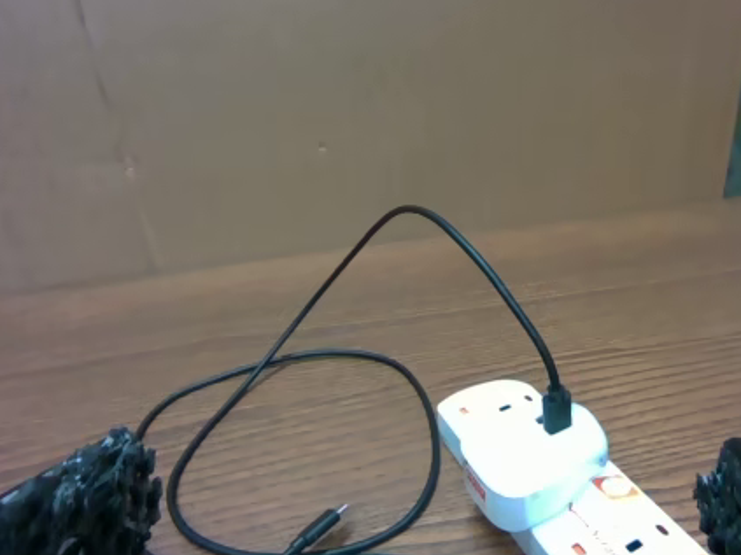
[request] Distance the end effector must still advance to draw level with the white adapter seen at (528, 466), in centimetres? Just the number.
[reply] 12.9
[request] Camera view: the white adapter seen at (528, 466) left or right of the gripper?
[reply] right
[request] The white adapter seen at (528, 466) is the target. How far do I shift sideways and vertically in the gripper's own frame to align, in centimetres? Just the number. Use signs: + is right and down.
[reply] (4.0, 12.8)
